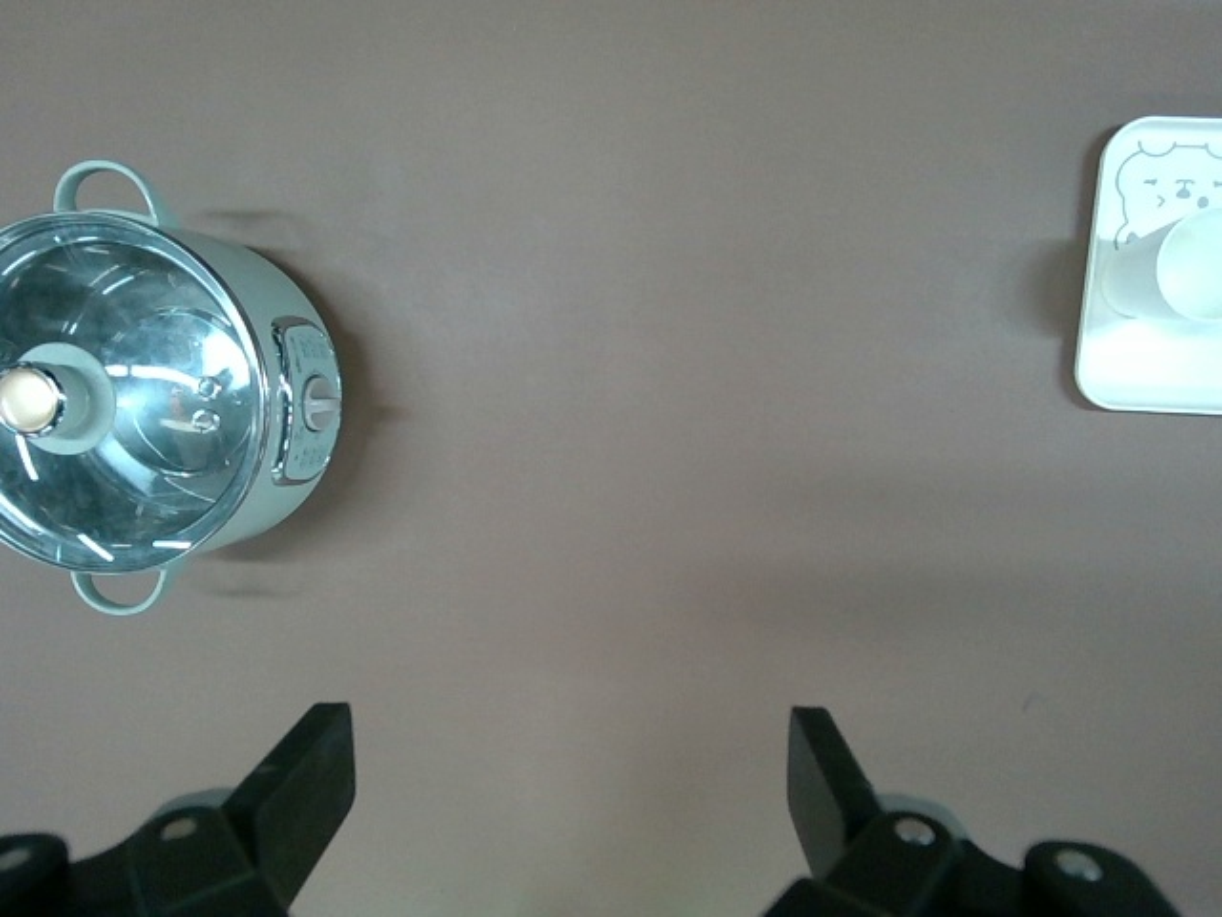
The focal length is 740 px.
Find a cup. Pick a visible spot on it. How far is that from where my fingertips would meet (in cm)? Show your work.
Where the fingertips would meet: at (570, 746), depth ≈ 16.4 cm
Cup: at (1165, 276), depth ≈ 51.0 cm
Ahead = object depth - fingertip depth = 51.0 - 16.4 = 34.6 cm
Right of the fingertips ≈ 39.2 cm
Down from the fingertips ≈ -19.5 cm
Distance = √(ahead² + right² + down²) = √(34.6² + 39.2² + (-19.5)²) = 55.8 cm
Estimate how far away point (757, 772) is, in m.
0.641
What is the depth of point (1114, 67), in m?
0.562
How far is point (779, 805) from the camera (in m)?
0.643
